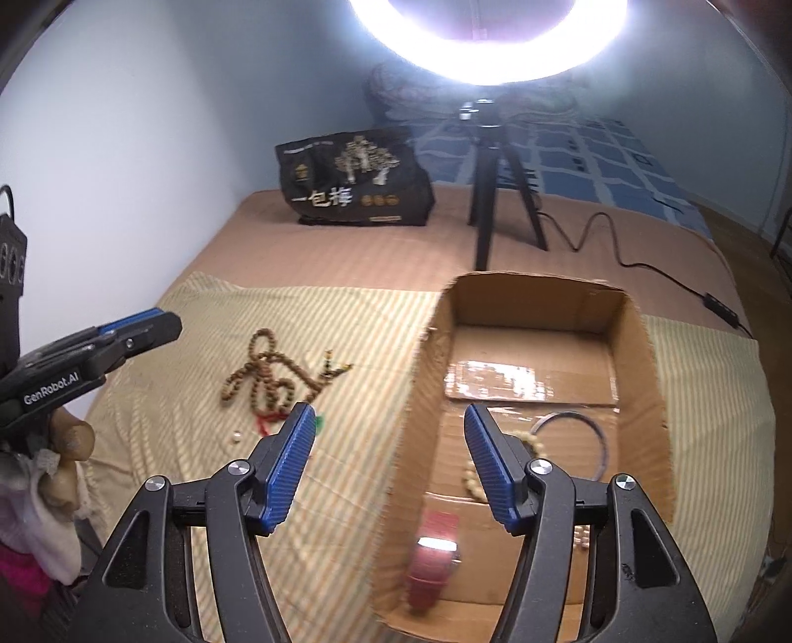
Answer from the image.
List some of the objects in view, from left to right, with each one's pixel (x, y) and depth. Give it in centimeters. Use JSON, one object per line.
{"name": "brown bead necklace", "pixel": [272, 399], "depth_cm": 27.6}
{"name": "black plastic bag", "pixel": [371, 177], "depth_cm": 38.5}
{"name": "red watch", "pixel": [435, 556], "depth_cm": 12.4}
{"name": "black tripod", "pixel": [493, 141], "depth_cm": 24.5}
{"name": "cardboard box", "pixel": [528, 347], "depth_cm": 25.4}

